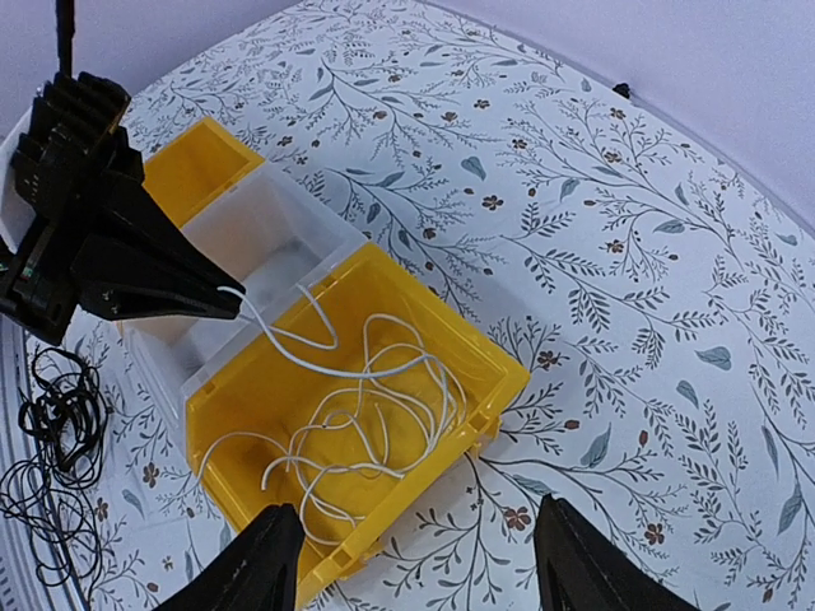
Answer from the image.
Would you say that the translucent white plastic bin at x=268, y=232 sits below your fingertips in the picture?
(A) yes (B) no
B
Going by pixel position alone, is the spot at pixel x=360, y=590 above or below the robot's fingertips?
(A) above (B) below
B
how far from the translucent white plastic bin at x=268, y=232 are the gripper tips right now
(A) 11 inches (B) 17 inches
A
